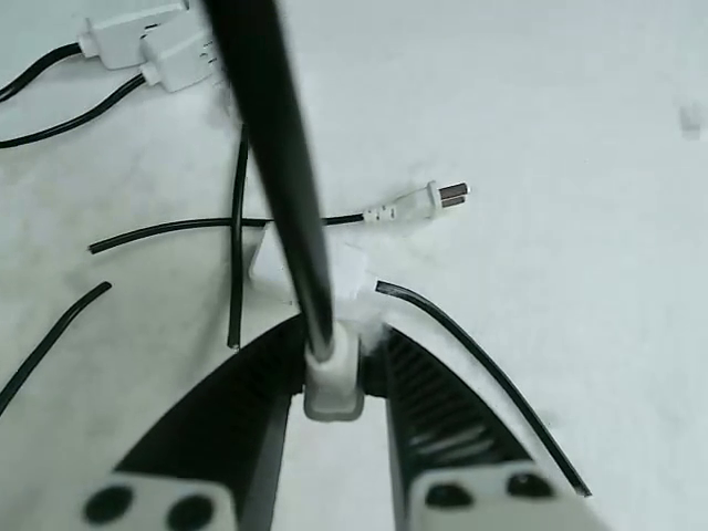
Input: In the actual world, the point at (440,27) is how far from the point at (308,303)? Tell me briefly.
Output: About 26.6 cm.
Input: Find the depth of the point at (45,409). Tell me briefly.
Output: Depth: 20.4 cm.
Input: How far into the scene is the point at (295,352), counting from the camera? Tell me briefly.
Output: Approximately 11.9 cm.
